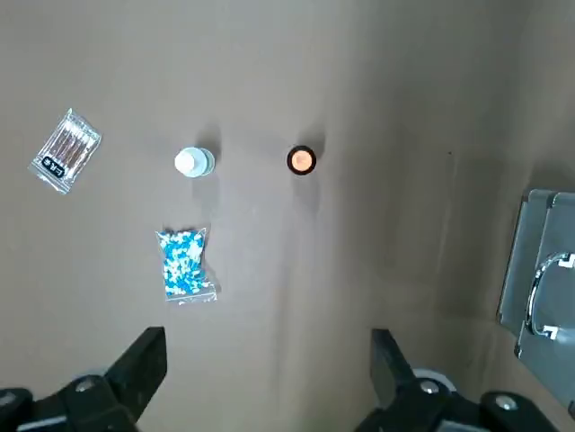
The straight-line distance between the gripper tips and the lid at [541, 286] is 440 mm.
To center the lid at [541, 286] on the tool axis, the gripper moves 327 mm to the right and 70 mm down.
